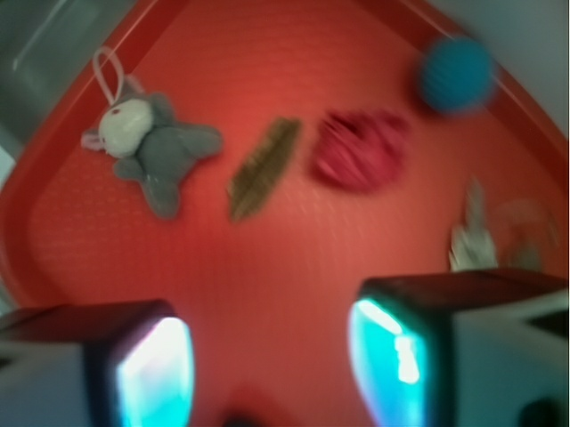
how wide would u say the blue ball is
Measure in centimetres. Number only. 4
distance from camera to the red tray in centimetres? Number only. 18
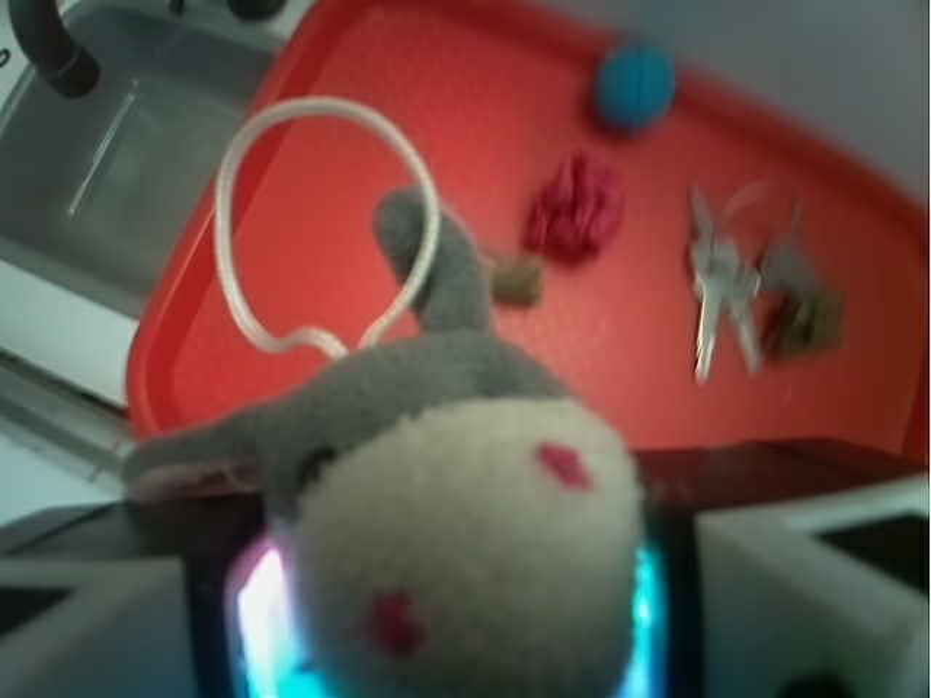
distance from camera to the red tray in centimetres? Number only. 25
